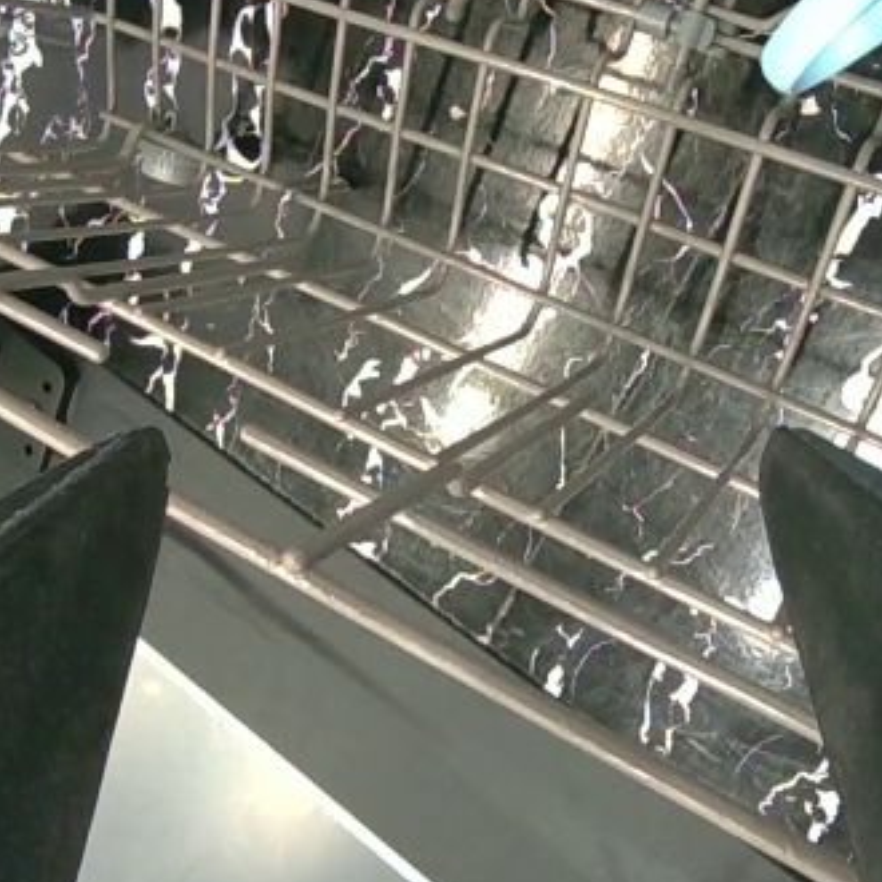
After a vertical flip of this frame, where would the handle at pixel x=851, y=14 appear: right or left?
right
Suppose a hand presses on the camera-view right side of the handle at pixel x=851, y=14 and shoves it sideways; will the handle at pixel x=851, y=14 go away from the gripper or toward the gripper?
toward the gripper
